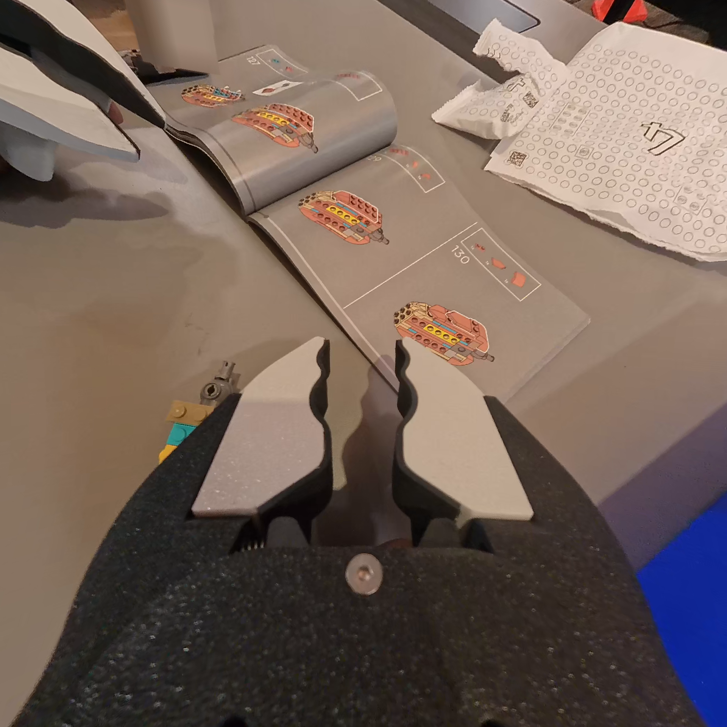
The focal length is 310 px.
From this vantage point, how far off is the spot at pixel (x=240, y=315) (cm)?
17.5 centimeters

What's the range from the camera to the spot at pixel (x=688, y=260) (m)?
0.214 meters

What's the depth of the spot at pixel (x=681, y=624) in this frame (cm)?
10.0 centimeters

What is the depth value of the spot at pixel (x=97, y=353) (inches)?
6.3 inches

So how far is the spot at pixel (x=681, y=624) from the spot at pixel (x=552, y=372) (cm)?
11.0 centimeters

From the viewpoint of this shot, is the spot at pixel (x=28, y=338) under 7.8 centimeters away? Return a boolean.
false

